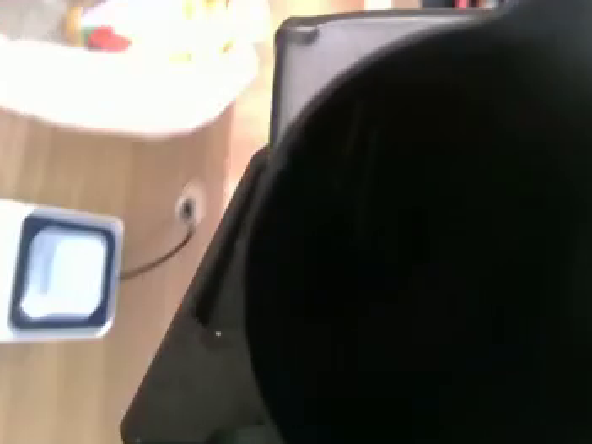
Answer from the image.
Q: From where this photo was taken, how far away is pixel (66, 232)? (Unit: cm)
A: 46 centimetres
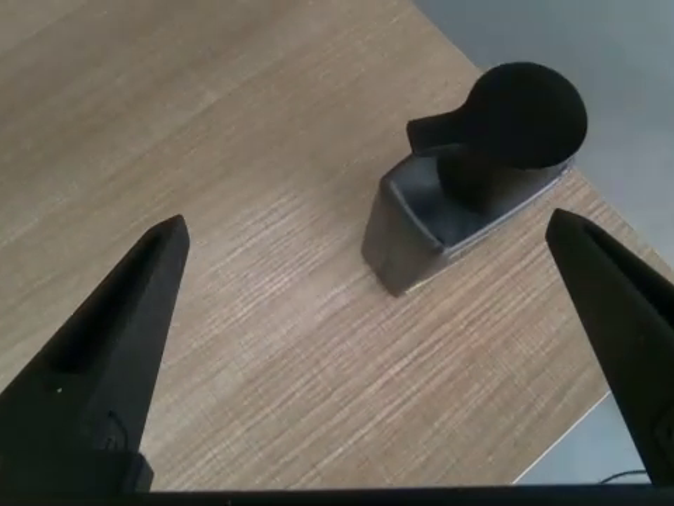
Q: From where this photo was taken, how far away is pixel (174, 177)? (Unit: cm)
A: 27 centimetres
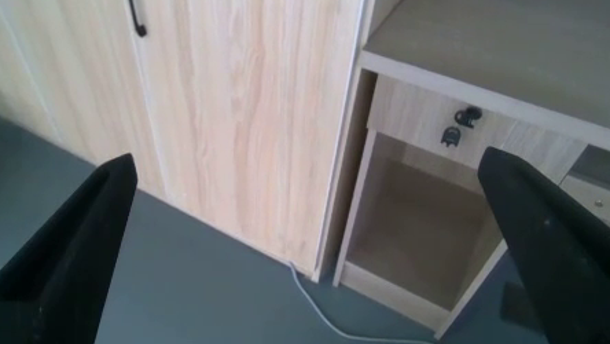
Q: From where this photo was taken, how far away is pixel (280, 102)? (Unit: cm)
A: 71 centimetres
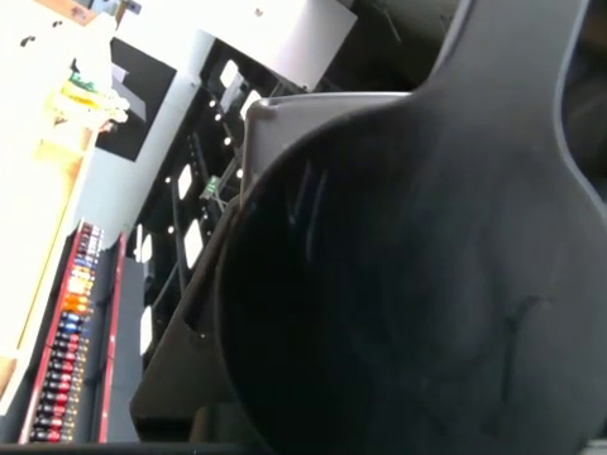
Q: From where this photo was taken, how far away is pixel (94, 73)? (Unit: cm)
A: 139 centimetres
